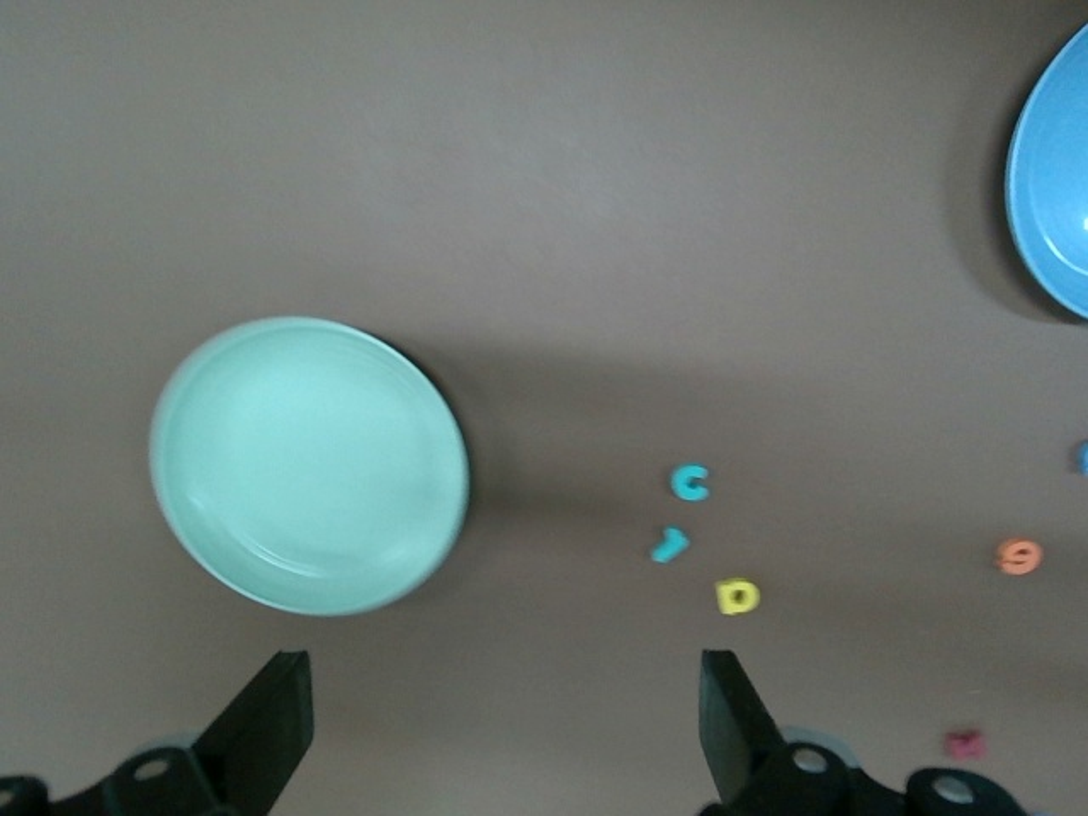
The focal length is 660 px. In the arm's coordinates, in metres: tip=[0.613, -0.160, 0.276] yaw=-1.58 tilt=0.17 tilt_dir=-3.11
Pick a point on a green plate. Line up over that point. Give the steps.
Green plate: at (311, 463)
Going straight down, the gripper lands at: (529, 399)
Error right in the picture: about -0.147 m
Error up in the picture: about -0.039 m
Picture right, in the arm's axes = (cos(yaw), sin(yaw)) = (cos(-1.58), sin(-1.58)) = (-0.009, -1.000)
Picture up, in the arm's axes = (-sin(yaw), cos(yaw)) = (1.000, -0.009)
Move = error right * picture right + error up * picture up = -0.147 * (-0.009, -1.000) + (-0.039) * (1.000, -0.009) = (-0.038, 0.147) m
New position = tip + move = (0.613, -0.160) + (-0.038, 0.147) = (0.575, -0.013) m
Distance to move = sqrt((-0.038)^2 + 0.147^2) = 0.152 m
Lined up to begin with (within 0.02 m)? 0.152 >= 0.02, so no
